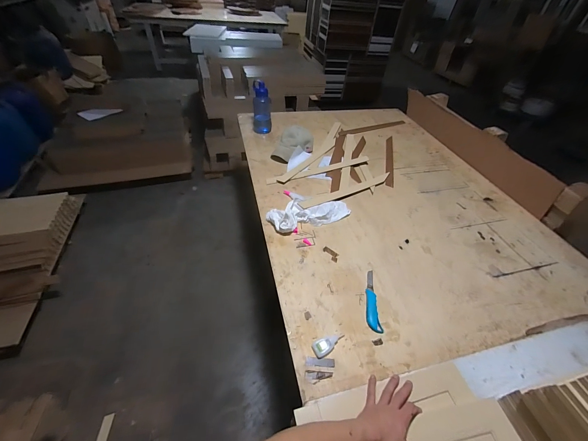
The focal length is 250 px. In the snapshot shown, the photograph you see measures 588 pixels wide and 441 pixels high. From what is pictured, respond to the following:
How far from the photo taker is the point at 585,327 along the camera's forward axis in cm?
78.2

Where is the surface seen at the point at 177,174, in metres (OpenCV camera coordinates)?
(-1.092, -0.435, 2.377)

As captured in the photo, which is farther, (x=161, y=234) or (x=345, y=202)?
(x=161, y=234)

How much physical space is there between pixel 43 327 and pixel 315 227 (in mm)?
1696

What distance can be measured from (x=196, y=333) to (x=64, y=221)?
126.2 centimetres

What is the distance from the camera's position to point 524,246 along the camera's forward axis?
3.314ft

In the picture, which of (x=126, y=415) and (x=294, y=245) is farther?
(x=126, y=415)

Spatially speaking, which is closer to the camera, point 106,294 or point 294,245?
point 294,245

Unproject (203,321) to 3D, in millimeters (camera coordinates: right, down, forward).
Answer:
(-529, 594, 1489)

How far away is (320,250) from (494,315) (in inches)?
22.60

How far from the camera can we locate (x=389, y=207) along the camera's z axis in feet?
3.726

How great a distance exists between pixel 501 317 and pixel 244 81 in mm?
2119

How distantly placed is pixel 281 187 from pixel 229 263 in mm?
1042

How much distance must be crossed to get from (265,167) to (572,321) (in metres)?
1.262

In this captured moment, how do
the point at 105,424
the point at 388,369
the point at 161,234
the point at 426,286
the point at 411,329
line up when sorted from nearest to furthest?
the point at 388,369, the point at 411,329, the point at 426,286, the point at 105,424, the point at 161,234

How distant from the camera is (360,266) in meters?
0.896

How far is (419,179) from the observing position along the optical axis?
4.189 feet

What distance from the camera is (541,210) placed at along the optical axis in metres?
1.100

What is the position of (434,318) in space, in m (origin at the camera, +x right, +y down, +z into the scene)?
(0.432, 0.300, 0.780)

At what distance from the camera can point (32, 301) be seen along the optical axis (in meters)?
1.379

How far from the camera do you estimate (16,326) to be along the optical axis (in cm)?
130.2

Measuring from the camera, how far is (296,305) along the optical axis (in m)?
0.775

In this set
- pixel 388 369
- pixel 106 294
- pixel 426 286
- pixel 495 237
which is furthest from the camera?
pixel 106 294
